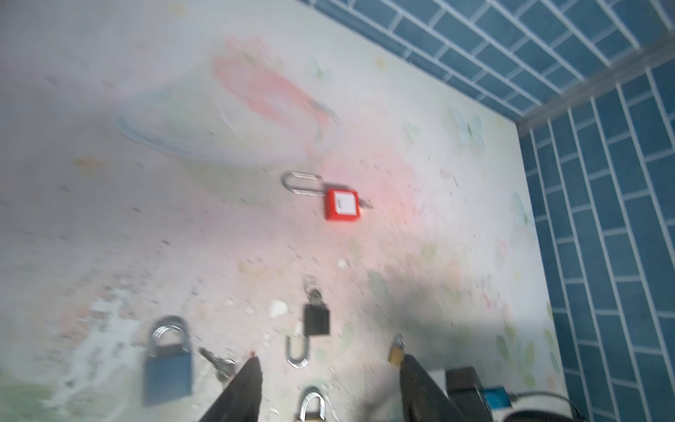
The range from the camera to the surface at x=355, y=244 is 34.0 cm.
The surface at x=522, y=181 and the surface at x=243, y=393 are 75.1 cm apart.
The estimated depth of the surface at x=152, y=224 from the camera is 24.2 cm.
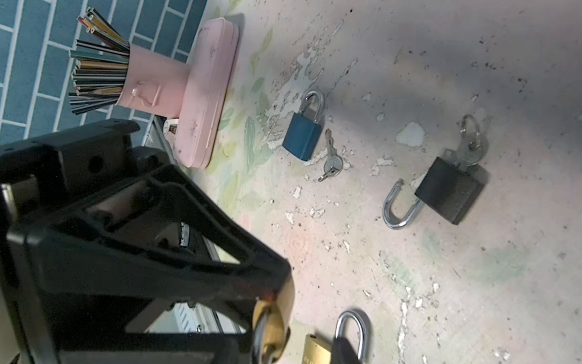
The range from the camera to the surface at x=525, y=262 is 19.1 cm.
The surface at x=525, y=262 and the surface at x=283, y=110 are 25.2 cm apart.
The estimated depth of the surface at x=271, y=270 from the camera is 11.6 cm.
